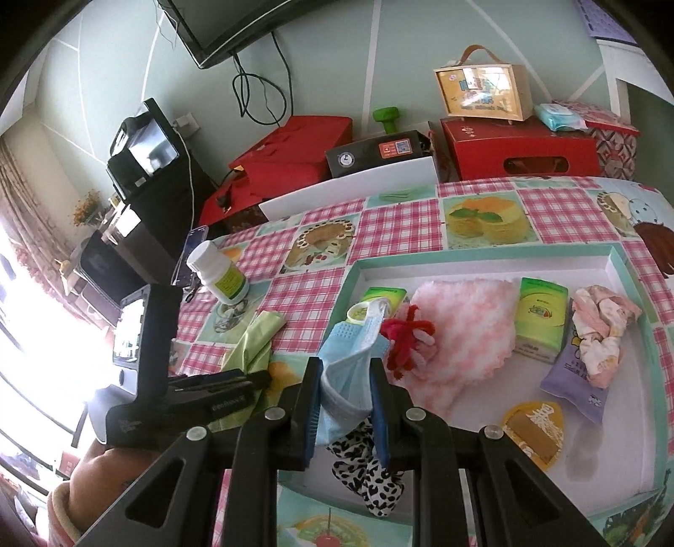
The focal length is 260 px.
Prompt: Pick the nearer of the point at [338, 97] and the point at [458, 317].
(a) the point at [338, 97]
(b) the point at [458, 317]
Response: (b)

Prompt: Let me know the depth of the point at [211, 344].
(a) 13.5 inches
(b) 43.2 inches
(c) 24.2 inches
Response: (a)

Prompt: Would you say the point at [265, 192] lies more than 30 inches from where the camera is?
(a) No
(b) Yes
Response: (a)

